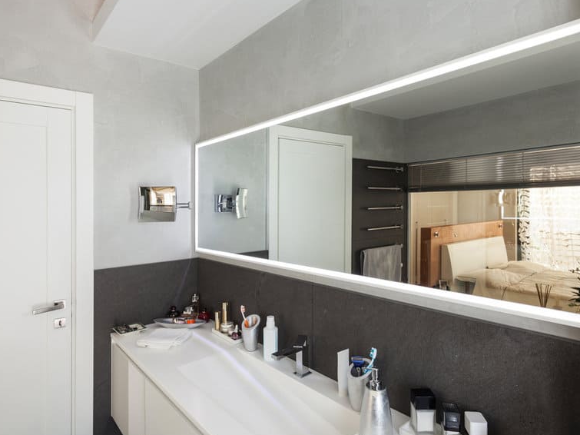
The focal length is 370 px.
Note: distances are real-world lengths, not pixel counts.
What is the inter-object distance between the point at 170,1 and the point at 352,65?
843mm

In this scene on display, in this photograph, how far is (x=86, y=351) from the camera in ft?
6.26

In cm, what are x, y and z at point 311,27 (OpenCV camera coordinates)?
(8, -73, 145)

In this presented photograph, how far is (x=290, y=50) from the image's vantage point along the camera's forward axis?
5.12 ft

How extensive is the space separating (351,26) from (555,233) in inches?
35.5

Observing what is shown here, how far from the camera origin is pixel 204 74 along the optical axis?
7.27 feet

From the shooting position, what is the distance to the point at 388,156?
1180 millimetres

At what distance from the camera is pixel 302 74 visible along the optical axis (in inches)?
58.9

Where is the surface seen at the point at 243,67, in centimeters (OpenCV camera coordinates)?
(-23, -74, 185)

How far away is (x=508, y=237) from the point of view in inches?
34.4

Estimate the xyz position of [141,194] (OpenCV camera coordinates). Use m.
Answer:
(-0.82, -0.12, 2.05)

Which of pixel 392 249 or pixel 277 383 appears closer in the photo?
pixel 392 249

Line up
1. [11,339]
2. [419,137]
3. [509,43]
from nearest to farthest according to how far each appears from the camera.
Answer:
1. [509,43]
2. [419,137]
3. [11,339]

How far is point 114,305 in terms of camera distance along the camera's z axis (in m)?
2.00

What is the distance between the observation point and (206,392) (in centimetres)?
146

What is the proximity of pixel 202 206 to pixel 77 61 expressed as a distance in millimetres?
960

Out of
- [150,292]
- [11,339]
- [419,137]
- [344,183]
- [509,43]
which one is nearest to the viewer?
[509,43]

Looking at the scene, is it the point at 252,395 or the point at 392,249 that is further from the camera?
the point at 252,395

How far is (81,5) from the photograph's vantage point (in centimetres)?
188

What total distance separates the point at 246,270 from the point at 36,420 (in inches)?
49.4

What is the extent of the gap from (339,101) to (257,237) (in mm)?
766

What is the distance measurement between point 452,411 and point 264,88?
4.67 ft

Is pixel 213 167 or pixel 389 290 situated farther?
pixel 213 167
